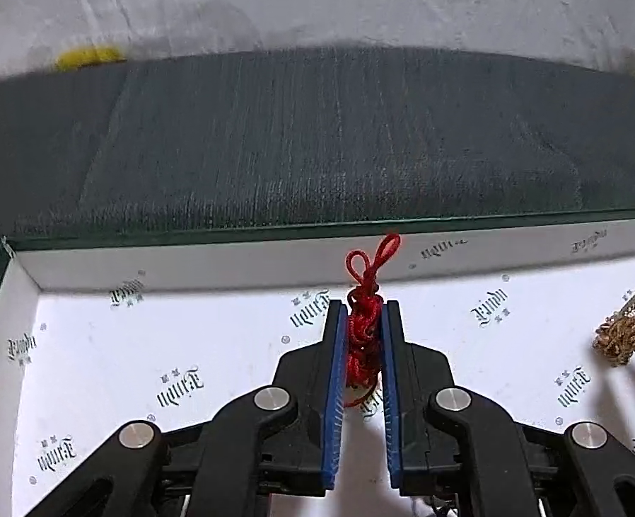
When you look at this photo, can you tell me which of the two, the dark green cloth at column 330, row 146 or the white tray floor at column 196, row 353, is positioned farther away from the camera that took it?

the dark green cloth

Is the point at column 496, row 5 further away from the camera than the point at column 255, row 154? Answer yes or no.

yes

Which of these is closer to the viewer: the point at column 303, row 152 or the point at column 399, row 389?

the point at column 399, row 389

ok so the point at column 433, row 375 and the point at column 12, row 206, which one is further away from the camera in this shot

the point at column 12, row 206

How far is the point at column 492, row 79 from where the picture was taken? No need to be exact.

11 inches

